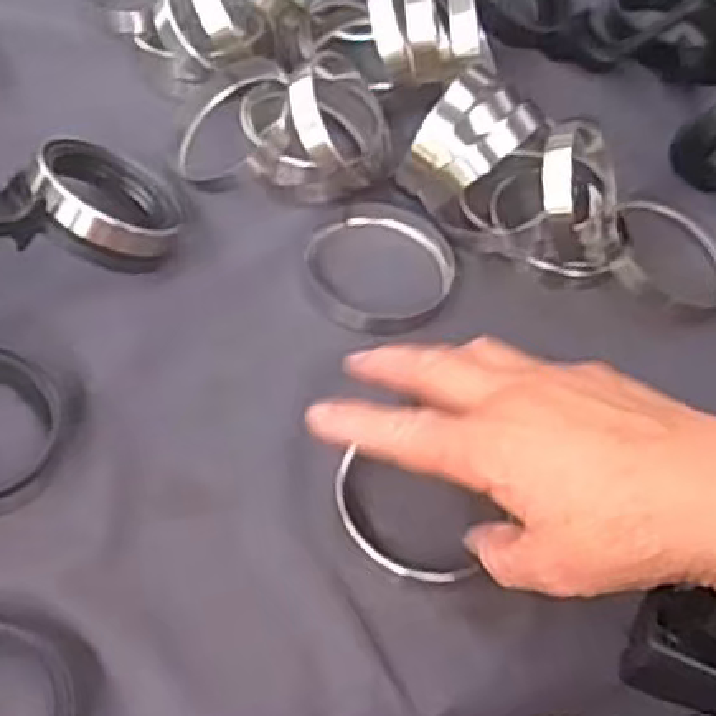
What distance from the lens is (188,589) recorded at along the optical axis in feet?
1.263

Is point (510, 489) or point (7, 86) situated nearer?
point (510, 489)

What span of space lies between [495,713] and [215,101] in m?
0.320

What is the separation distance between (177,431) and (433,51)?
23.8cm

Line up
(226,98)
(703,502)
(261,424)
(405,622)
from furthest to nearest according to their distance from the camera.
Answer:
(226,98), (261,424), (405,622), (703,502)

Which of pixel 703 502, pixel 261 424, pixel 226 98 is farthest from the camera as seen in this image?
pixel 226 98

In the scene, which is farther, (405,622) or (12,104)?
(12,104)

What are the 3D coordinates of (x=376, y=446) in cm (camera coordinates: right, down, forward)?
(0.7, 3.2, 37.8)

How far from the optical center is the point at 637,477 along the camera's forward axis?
1.093 ft

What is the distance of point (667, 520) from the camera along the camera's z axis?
0.329m

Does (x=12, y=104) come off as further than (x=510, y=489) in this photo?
Yes

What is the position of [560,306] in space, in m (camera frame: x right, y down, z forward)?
(0.098, -0.025, 0.521)

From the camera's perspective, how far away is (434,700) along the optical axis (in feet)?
1.261

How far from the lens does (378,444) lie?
377mm

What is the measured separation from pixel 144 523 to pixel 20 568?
0.049 metres

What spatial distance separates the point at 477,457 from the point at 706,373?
21.3 cm

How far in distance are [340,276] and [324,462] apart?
4.05 inches

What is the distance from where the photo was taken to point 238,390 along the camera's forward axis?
44.4 centimetres

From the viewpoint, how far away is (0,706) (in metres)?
0.353

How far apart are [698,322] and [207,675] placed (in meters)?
0.297

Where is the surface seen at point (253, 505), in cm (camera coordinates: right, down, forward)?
(-4.2, 5.9, 41.3)

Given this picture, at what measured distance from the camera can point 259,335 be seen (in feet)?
1.516

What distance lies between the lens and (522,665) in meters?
0.394
